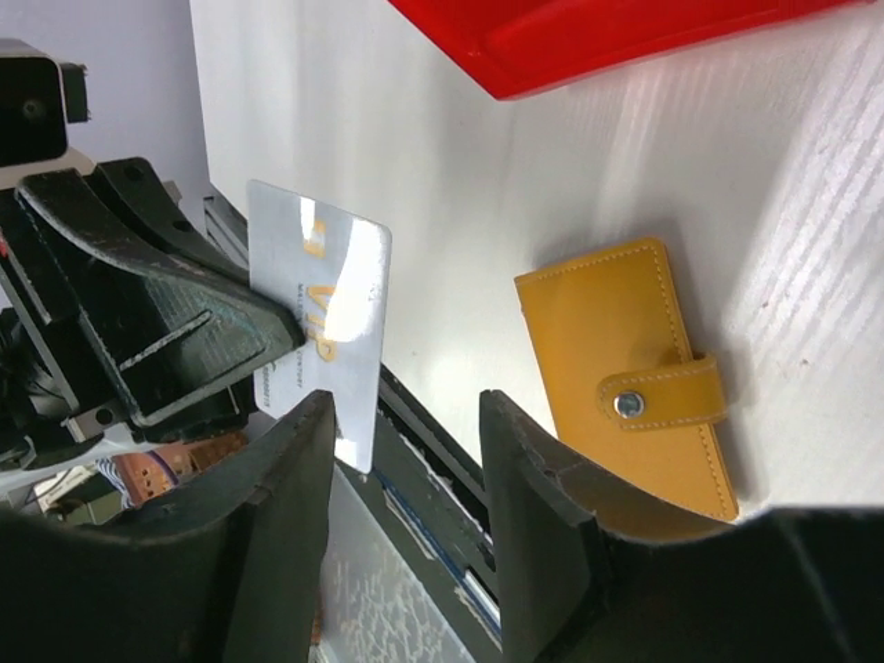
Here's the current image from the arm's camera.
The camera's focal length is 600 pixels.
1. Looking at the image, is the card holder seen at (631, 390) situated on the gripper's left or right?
Right.
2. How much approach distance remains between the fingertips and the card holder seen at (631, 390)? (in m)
0.030m.
